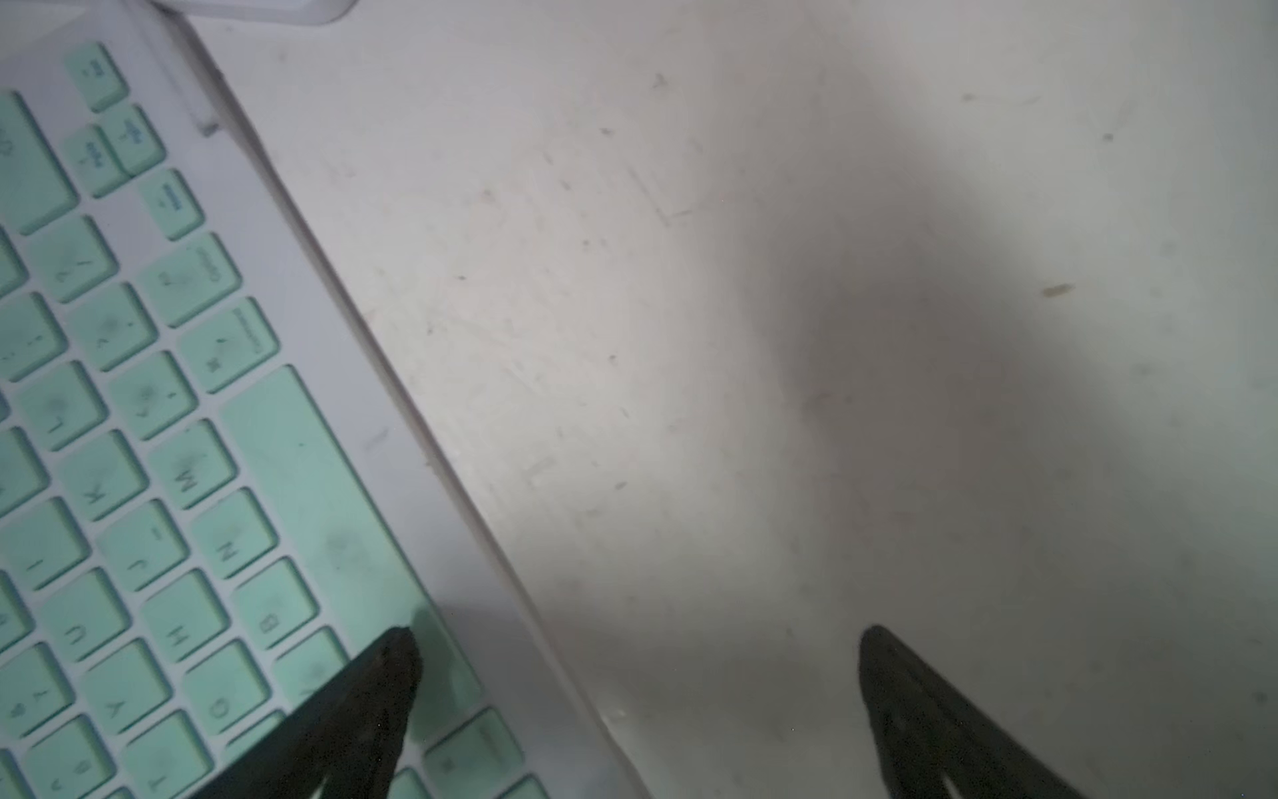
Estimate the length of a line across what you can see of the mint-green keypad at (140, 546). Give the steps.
Real span: about 1.5 cm
Edges: (122, 517), (159, 576)
Span in the image = sqrt((159 - 122)^2 + (576 - 517)^2) = 70 px
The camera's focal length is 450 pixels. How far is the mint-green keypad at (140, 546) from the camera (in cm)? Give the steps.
Distance = focal length * real span / span in the image = 450 * 1.5 / 70 = 9.6 cm
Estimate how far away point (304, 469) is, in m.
0.102
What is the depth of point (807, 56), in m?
0.114
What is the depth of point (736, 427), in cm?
11.0
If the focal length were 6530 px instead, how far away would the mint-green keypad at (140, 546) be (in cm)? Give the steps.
Distance = focal length * real span / span in the image = 6530 * 1.5 / 70 = 139.9 cm
